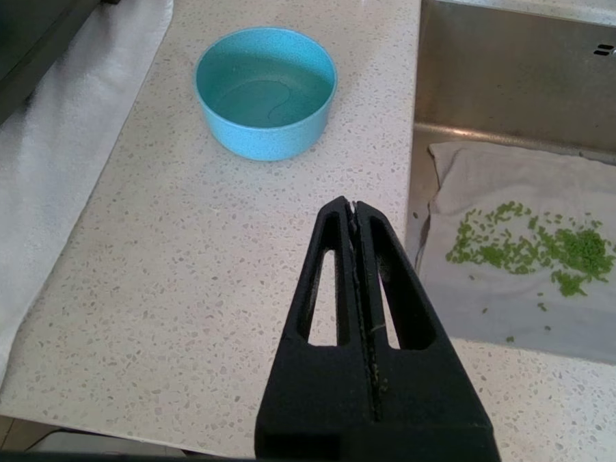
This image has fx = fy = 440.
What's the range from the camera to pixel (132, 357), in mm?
301 mm
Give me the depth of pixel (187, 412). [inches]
11.3 in
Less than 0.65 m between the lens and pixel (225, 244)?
yes
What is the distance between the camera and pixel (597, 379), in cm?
29.3 cm
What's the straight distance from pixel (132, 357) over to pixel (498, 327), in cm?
42.2 cm
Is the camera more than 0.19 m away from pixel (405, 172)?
yes
